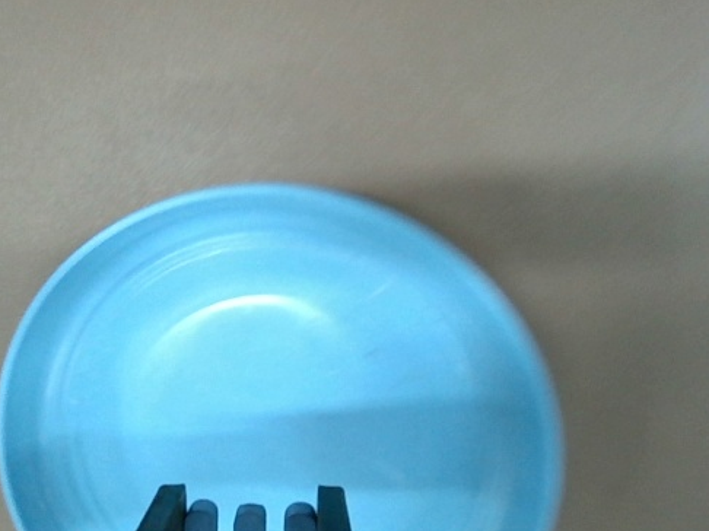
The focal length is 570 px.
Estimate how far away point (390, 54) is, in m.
0.186
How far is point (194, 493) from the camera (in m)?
0.224
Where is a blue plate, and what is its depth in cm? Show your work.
Pixel: (256, 343)
Opposite edges: (1, 376), (551, 390)
Size in pixels = sqrt((551 - 1)^2 + (390 - 376)^2) = 550 px
Physical size ≈ 18.6 cm
Depth = focal length * physical size / size in pixels = 570 * 18.6 / 550 = 19.3 cm
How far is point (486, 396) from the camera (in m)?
0.197
